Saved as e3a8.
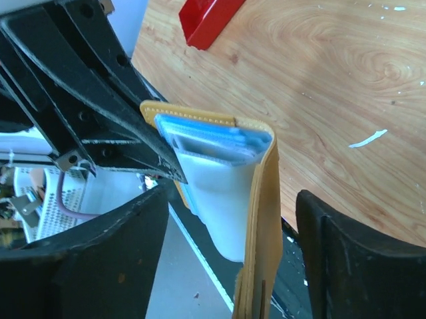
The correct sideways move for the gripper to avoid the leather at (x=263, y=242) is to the left.
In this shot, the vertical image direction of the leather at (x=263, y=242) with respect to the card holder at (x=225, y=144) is down.
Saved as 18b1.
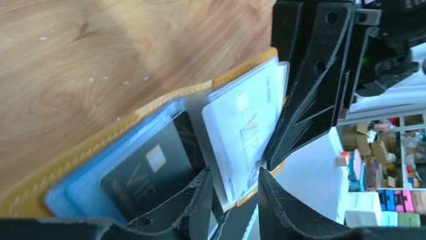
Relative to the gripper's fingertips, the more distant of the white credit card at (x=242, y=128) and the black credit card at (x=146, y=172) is the black credit card.
